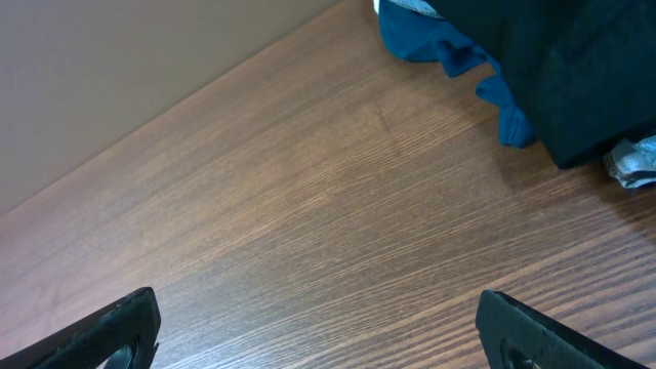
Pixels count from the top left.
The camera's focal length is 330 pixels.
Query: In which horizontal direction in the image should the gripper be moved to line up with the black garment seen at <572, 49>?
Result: right
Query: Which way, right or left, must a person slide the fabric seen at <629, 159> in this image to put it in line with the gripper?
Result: left
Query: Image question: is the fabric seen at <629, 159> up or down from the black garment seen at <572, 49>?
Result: down
